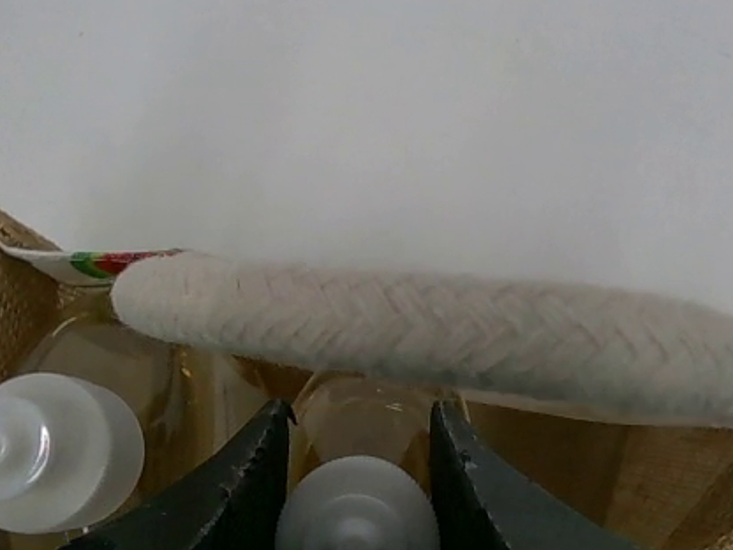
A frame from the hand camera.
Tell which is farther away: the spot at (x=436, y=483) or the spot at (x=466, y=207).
The spot at (x=466, y=207).
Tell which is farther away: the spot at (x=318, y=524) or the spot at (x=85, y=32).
The spot at (x=85, y=32).
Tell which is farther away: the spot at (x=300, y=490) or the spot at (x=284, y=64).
The spot at (x=284, y=64).
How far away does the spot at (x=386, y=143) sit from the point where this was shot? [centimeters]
Approximately 34.7 centimetres.
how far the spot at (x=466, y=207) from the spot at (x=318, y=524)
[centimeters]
Approximately 24.4 centimetres.
